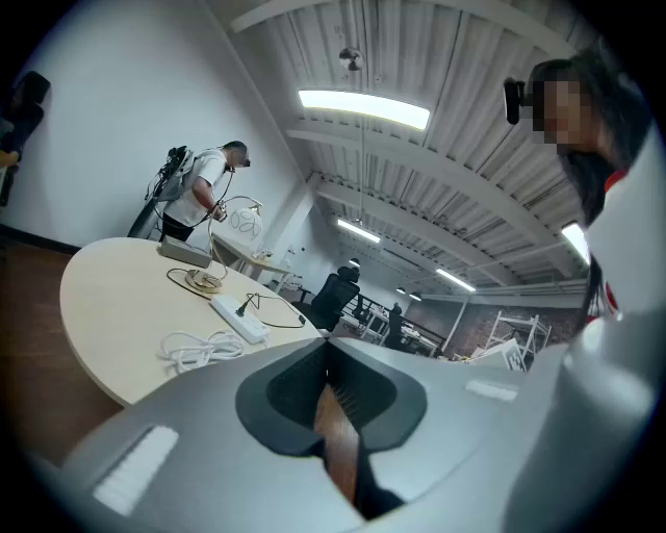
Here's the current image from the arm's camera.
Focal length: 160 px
(1) Does point (393,229) lie farther from the camera than the strip at (240,316)? True or false?
Solution: True
(2) Point (346,198) is how far from the camera? Answer in a sentence.
Solution: That's 3.21 m.
(3) Judging by depth only, is point (454,326) nearer to the viewer than point (319,118)? True or false?
Solution: False
(4) distance camera point (308,151)
Tell me briefly.
Solution: Around 2.66 m.
(5) Depth reading at point (391,322)? Tell me briefly.
Solution: Looks like 2.82 m.
(6) Give me the depth of point (435,230). Tell me briefly.
Solution: Estimated at 2.78 m.
